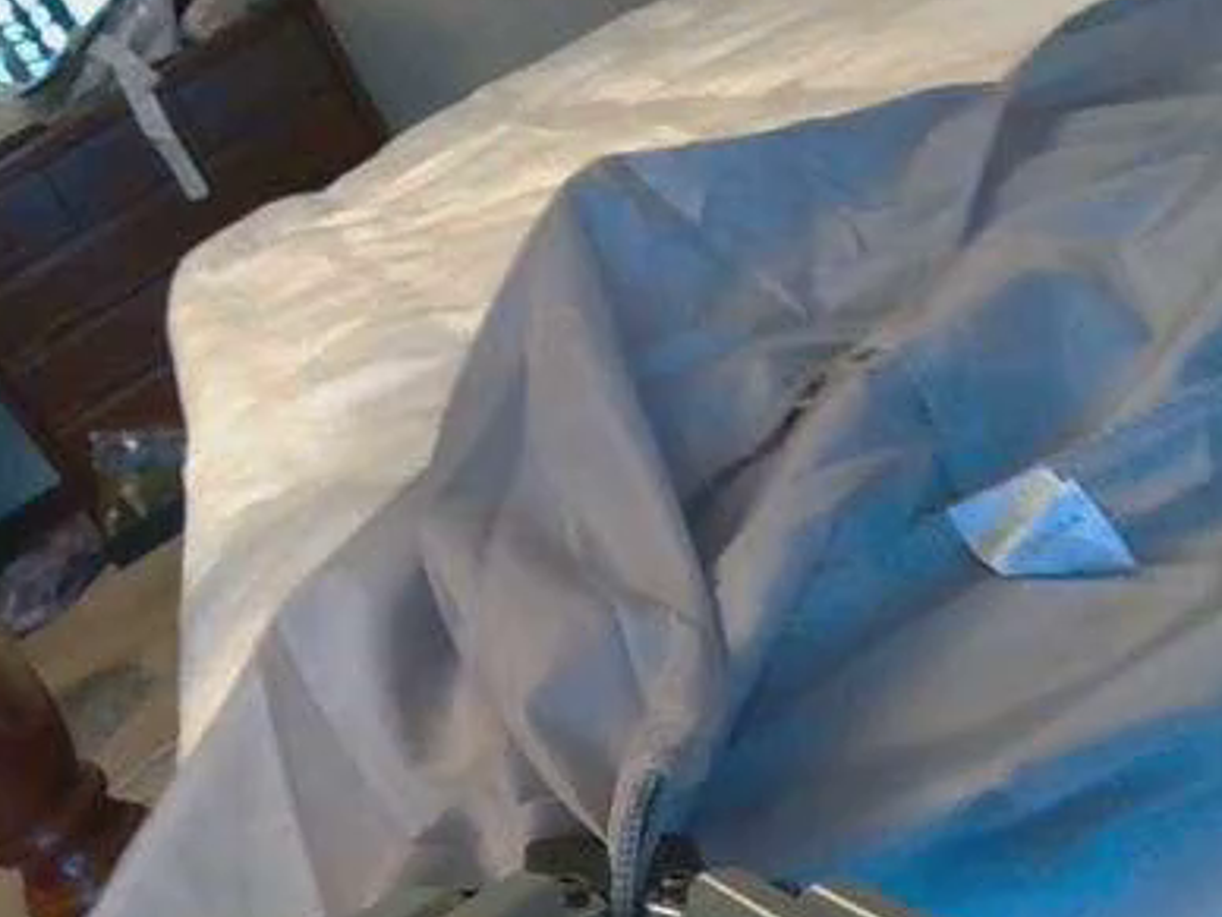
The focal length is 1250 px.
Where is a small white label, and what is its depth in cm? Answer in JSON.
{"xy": [1028, 524], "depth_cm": 28.2}
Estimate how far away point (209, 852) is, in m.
0.296
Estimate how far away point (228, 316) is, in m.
1.232
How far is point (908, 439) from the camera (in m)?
0.299
